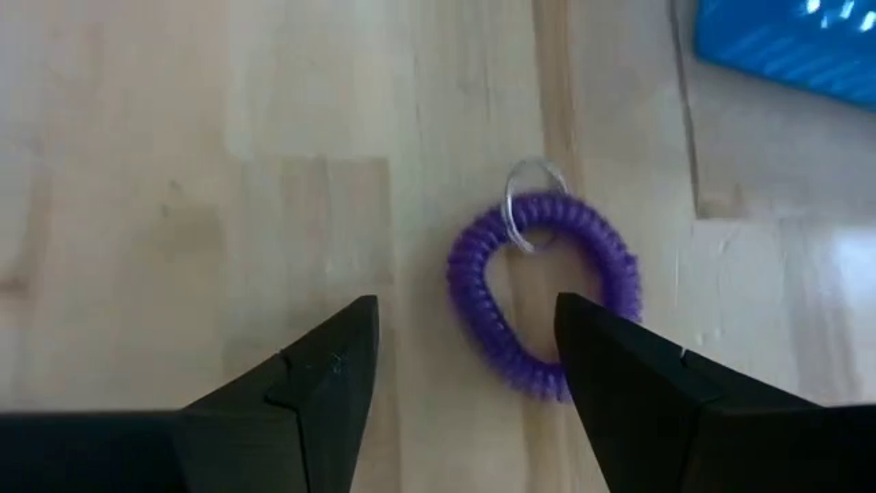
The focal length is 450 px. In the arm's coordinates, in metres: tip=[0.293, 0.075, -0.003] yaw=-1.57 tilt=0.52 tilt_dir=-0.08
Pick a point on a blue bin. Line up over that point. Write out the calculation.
Blue bin: pixel (798, 41)
Spot straight below the gripper: (473, 320)
Error right in the picture ≈ 0.086 m
Error up in the picture ≈ 0.073 m
Picture right, in the arm's axes = (cos(yaw), sin(yaw)) = (cos(-1.57), sin(-1.57)) = (0.001, -1.000)
Picture up, in the arm's axes = (-sin(yaw), cos(yaw)) = (1.000, 0.001)
Move = error right * picture right + error up * picture up = 0.086 * (0.001, -1.000) + 0.073 * (1.000, 0.001) = (0.073, -0.086) m
Goal = tip + move = (0.293, 0.075) + (0.073, -0.086) = (0.366, -0.011) m
Distance to move = sqrt(0.073^2 + (-0.086)^2) = 0.113 m
Lined up before moving (within 0.02 m)? 0.113 >= 0.02, so no
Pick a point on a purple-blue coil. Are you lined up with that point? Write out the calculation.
Purple-blue coil: pixel (555, 211)
Spot straight below the gripper: (473, 320)
Error right in the picture ≈ 0.024 m
Error up in the picture ≈ 0.030 m
Picture right, in the arm's axes = (cos(yaw), sin(yaw)) = (cos(-1.57), sin(-1.57)) = (0.001, -1.000)
Picture up, in the arm's axes = (-sin(yaw), cos(yaw)) = (1.000, 0.001)
Move = error right * picture right + error up * picture up = 0.024 * (0.001, -1.000) + 0.030 * (1.000, 0.001) = (0.030, -0.024) m
Goal = tip + move = (0.293, 0.075) + (0.030, -0.024) = (0.323, 0.051) m
Distance to move = sqrt(0.030^2 + (-0.024)^2) = 0.038 m
Lined up (within 0.02 m)? 0.038 >= 0.02, so no
